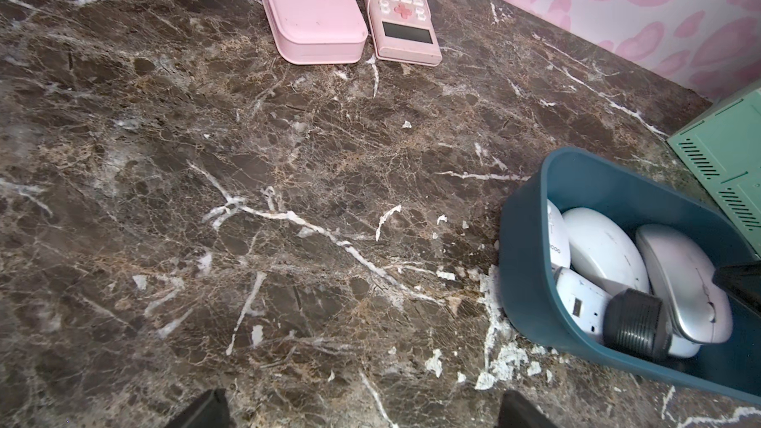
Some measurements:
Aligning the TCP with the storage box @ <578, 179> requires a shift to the right.
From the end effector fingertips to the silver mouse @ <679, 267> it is 13.5 inches.
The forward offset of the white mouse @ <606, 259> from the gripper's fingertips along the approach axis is 6.4 inches.
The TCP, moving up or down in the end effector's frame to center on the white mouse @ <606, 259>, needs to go 1.6 inches down.
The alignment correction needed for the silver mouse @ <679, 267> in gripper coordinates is 11.7 inches to the right and 1.9 inches down.
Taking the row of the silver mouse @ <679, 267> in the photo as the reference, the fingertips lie below it.
